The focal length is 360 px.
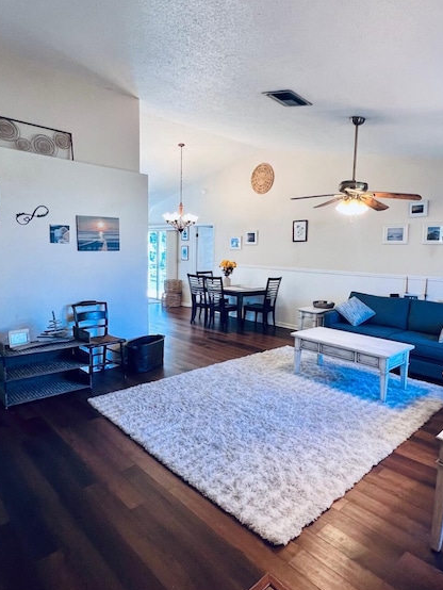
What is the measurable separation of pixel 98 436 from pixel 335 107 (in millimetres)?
3577

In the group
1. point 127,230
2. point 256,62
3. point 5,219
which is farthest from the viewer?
point 127,230

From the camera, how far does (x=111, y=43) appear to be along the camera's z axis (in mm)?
3042

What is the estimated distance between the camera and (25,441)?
9.72 ft

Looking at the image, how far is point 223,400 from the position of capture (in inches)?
143

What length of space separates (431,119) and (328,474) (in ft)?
10.1

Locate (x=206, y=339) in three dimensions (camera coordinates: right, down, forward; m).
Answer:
(-0.24, 0.75, 6.18)

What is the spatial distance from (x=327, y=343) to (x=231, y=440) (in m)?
1.68

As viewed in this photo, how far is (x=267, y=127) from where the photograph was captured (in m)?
4.48

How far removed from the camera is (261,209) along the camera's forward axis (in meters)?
7.57

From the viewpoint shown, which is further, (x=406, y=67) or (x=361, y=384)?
(x=361, y=384)

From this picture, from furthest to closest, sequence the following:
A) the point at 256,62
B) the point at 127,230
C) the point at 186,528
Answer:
the point at 127,230 > the point at 256,62 > the point at 186,528

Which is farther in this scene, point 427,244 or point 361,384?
point 427,244

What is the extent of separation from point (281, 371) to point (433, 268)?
9.42ft

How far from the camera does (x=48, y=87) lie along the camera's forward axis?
3.94 metres

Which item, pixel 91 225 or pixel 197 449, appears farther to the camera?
pixel 91 225

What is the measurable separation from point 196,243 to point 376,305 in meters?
5.06

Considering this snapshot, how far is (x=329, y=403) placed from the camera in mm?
3549

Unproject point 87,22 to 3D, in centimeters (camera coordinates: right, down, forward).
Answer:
(-100, -207, 276)

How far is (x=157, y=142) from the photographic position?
21.3 ft

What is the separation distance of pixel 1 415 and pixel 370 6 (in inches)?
161

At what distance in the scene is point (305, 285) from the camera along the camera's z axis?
272 inches

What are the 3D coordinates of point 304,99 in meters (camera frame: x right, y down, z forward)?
(0.77, -1.80, 3.25)
